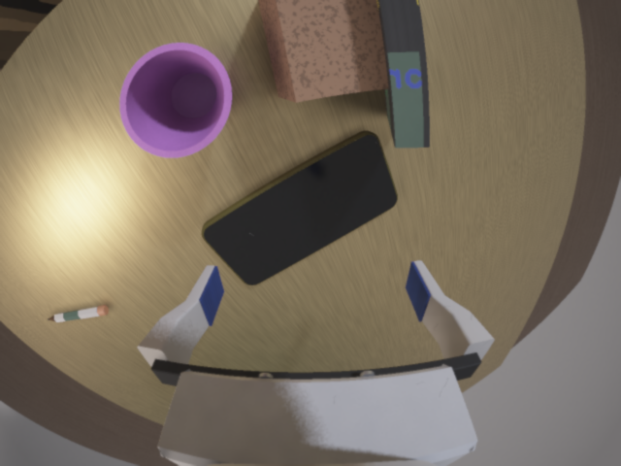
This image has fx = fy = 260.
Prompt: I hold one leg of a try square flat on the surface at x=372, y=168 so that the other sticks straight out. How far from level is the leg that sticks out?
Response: 90 degrees

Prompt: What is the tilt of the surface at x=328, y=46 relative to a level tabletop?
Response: 0 degrees

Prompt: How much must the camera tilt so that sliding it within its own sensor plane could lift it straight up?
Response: 55 degrees

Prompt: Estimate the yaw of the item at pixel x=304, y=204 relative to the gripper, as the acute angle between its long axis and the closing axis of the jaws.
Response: 25 degrees

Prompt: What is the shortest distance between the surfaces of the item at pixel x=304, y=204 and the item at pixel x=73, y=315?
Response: 6 in

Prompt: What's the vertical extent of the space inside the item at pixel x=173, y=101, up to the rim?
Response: 2 in

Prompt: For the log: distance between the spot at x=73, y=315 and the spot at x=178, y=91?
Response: 10 in

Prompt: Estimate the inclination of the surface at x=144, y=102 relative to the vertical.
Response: 7 degrees

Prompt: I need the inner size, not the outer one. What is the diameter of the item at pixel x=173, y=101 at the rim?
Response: 2 in

